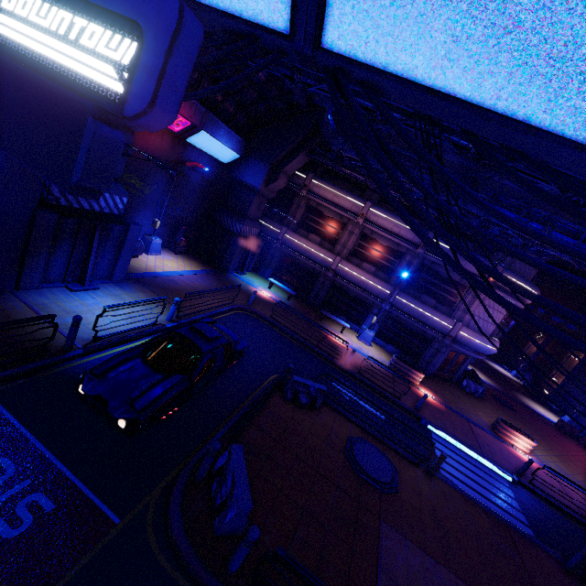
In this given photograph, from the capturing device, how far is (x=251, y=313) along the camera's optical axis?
17.6 metres

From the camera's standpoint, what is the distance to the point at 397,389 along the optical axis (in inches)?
680

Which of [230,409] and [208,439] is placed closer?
[208,439]

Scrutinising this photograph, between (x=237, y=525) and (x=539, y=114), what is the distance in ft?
26.9

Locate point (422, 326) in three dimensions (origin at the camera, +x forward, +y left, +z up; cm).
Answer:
(2170, -960, -248)

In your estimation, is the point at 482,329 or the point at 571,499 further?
the point at 482,329

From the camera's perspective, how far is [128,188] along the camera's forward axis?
15523 millimetres

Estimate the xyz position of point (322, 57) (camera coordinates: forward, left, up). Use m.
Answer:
(4.07, -0.41, 3.28)

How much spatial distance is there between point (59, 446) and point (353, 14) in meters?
9.15

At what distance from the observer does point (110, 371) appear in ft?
23.8

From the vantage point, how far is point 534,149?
12.0 ft

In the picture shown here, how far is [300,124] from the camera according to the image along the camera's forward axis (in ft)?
63.4

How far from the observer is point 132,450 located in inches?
270

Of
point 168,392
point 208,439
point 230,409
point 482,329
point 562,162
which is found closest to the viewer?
point 562,162

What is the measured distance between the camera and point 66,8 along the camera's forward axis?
7.76 feet

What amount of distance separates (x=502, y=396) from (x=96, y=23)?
117ft

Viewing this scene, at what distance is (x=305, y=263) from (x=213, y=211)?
8.36 metres

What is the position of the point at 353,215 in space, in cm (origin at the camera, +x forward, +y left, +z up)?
(2255, -469, 595)

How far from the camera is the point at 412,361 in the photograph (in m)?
22.9

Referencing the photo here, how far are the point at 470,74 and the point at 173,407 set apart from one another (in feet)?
28.5

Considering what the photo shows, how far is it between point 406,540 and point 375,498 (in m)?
1.17

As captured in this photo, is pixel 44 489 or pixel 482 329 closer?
pixel 44 489

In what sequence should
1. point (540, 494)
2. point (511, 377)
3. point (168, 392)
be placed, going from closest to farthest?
point (168, 392) → point (540, 494) → point (511, 377)
